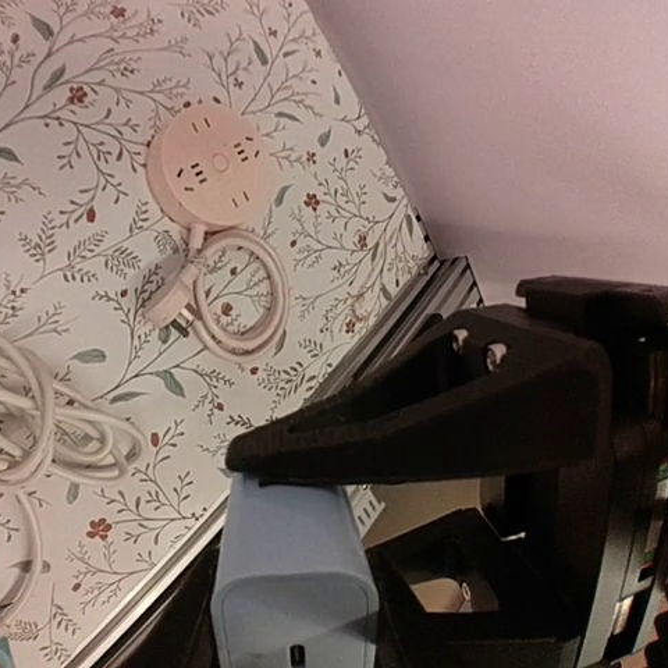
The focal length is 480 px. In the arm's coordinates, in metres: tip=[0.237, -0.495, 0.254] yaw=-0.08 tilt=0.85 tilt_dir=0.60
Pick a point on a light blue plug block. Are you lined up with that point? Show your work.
Light blue plug block: pixel (295, 585)
Where the gripper would land if lowered vertically: (59, 433)
Gap right in the picture ≈ -0.017 m (measured in the arm's xy plane; from this camera angle, the point appears right of the landing spot)
Gap up in the picture ≈ 0.010 m (measured in the arm's xy plane; from this camera angle, the point appears below the landing spot)
Picture right, in the arm's axes = (cos(yaw), sin(yaw)) = (cos(-0.08), sin(-0.08)) = (0.997, -0.080)
Picture up, in the arm's axes = (-sin(yaw), cos(yaw)) = (0.080, 0.997)
Move = gap right · picture right + gap up · picture up = -0.017 · (0.997, -0.080) + 0.010 · (0.080, 0.997) = (-0.016, 0.011) m
Target = tip + move = (0.237, -0.495) + (-0.016, 0.011) = (0.221, -0.484) m
Distance to move = √((-0.016)² + 0.011²) = 0.019 m
Lined up (within 0.02 m)? 0.019 < 0.02, so yes
